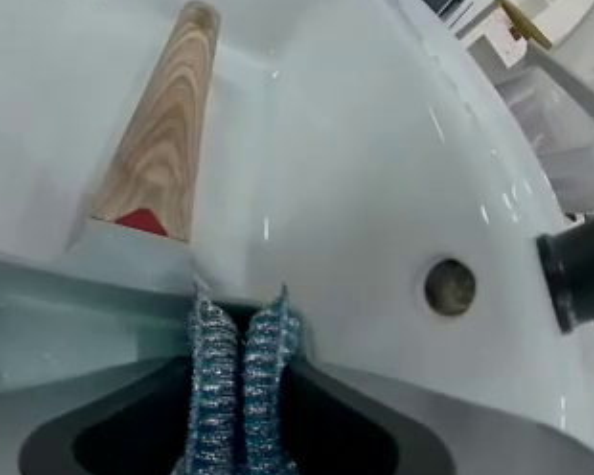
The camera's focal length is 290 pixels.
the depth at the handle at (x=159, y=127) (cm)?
10 cm
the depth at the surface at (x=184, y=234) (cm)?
10 cm
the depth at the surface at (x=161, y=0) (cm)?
16 cm
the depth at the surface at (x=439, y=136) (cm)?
11 cm
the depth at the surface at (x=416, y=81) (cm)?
13 cm
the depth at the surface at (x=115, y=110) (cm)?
13 cm
